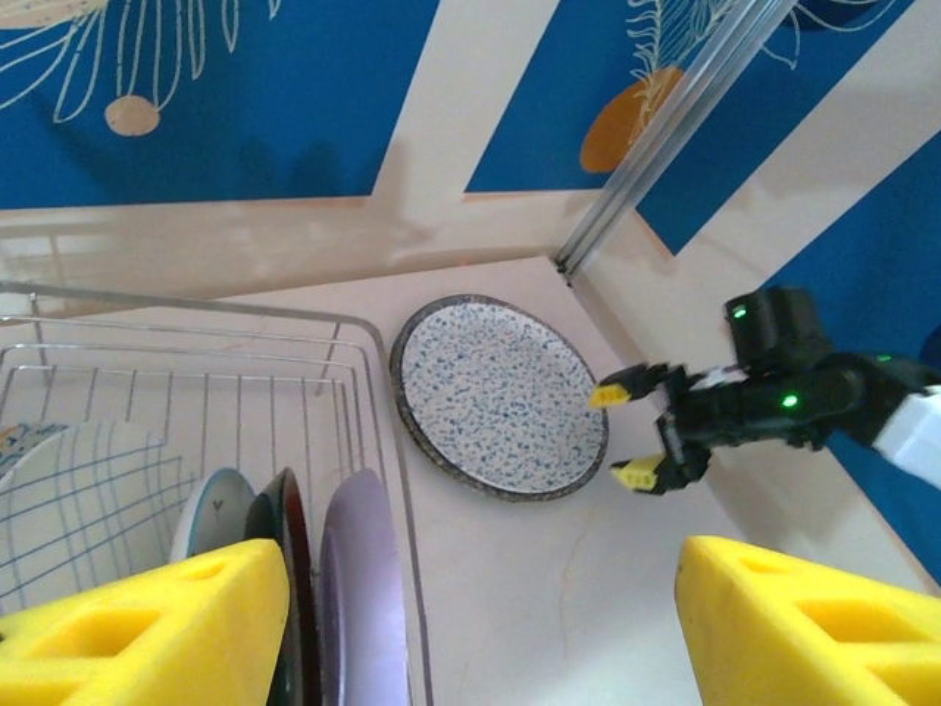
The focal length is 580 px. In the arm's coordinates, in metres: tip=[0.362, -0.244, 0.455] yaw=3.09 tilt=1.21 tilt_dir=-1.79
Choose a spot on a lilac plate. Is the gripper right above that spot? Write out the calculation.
Lilac plate: pixel (360, 572)
Spot straight below the gripper: below the image
Offset right in the image ≈ 0.032 m
Offset up in the image ≈ 0.087 m
Image right, in the arm's axes = (cos(yaw), sin(yaw)) = (cos(3.09), sin(3.09)) = (-0.999, 0.052)
Image up, in the arm's axes = (-sin(yaw), cos(yaw)) = (-0.052, -0.999)
Move = offset right × image right + offset up × image up = 0.032 × (-0.999, 0.052) + 0.087 × (-0.052, -0.999) = (-0.036, -0.085) m
Goal = tip + move = (0.362, -0.244) + (-0.036, -0.085) = (0.326, -0.329) m
Length of the move = √((-0.036)² + (-0.085)²) = 0.092 m
Lined up (within 0.02 m)? 0.092 ≥ 0.02, so no
